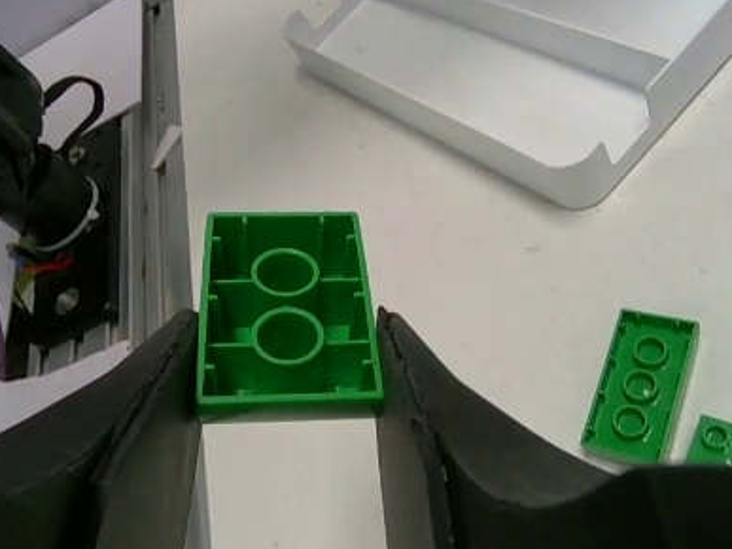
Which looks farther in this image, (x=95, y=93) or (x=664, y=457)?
(x=95, y=93)

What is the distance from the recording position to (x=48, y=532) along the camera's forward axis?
0.06 m

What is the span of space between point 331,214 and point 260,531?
0.838 feet

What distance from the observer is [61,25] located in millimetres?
746

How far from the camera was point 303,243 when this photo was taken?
0.520ft

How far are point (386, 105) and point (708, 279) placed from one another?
21.8 centimetres

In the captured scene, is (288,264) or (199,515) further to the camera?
(199,515)

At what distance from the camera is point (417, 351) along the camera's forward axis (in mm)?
123

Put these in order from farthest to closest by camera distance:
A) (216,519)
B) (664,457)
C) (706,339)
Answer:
(216,519)
(706,339)
(664,457)

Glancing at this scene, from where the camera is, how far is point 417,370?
0.11m

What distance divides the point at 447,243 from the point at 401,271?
2.9 centimetres

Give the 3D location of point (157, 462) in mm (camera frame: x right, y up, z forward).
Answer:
(-28, -25, 99)

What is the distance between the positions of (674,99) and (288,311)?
302mm

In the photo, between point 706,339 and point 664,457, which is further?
point 706,339

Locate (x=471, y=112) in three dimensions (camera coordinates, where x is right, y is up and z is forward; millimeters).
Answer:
(63, 97, 443)

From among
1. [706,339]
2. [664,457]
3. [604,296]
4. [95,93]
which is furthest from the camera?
[95,93]

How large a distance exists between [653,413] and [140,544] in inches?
10.36

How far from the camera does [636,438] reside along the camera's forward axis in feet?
1.00

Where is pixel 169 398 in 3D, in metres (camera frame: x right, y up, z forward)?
(-0.028, -0.018, 0.106)

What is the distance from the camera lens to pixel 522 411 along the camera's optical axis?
0.34 metres

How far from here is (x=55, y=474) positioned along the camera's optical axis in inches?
2.72

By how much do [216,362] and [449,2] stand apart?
40.4 centimetres

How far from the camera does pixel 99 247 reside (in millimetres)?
519
